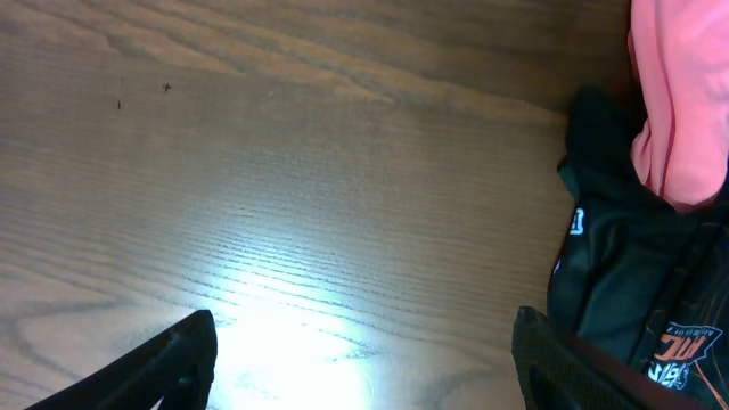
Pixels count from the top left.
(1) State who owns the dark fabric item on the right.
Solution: The photo can't show who owns the dark fabric item.
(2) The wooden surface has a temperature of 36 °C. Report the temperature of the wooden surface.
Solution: 36 °C
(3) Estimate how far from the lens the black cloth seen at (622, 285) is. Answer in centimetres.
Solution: Maybe 22.5 cm.
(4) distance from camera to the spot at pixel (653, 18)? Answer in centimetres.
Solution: Depth: 23.2 cm.
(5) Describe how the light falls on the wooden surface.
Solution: A bright white glare reflects off the lower part of the wooden surface.
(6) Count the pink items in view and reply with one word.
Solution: One
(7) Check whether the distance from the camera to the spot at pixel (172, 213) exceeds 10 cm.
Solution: yes
